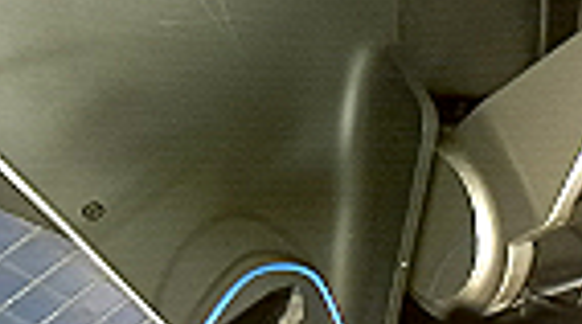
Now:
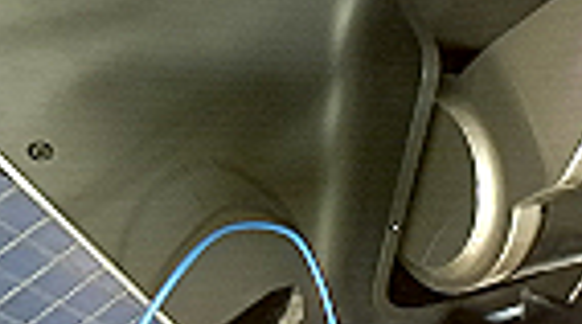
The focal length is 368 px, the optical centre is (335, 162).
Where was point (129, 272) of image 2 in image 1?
[165, 316]
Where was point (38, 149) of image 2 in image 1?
[91, 209]
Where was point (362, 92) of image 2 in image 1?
[369, 142]
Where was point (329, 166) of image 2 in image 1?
[342, 208]
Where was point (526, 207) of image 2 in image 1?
[520, 244]
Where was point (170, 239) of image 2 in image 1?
[201, 283]
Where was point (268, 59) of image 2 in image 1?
[286, 118]
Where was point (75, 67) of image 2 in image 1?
[125, 137]
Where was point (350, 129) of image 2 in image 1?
[359, 175]
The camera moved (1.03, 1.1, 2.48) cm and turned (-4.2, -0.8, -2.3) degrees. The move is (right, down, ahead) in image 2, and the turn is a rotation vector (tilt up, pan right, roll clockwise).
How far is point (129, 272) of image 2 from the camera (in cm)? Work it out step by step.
In image 1: (165, 316)
Lens distortion: small
Without the rotation = (165, 316) rotated by (4.2, 0.8, 2.3) degrees = (170, 278)
Disparity in x = 170 - 129 = 41 px
Pixels from centre = 170 - 335 = -165 px
Depth = (focal length * move right - pixels from centre * move ahead) / disparity = (368 * 1.03 - (-165) * 2.48) / 41 = (379.04 - (-409.2)) / 41 = 788.24 / 41 = 19.2 cm
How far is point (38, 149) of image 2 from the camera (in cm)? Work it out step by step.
In image 1: (91, 209)
Lens distortion: small
Without the rotation = (91, 209) rotated by (4.2, 0.8, 2.3) degrees = (99, 172)
Disparity in x = 99 - 38 = 61 px
Pixels from centre = 99 - 335 = -236 px
Depth = (focal length * move right - pixels from centre * move ahead) / disparity = (368 * 1.03 - (-236) * 2.48) / 61 = (379.04 - (-585.28)) / 61 = 964.32 / 61 = 15.8 cm
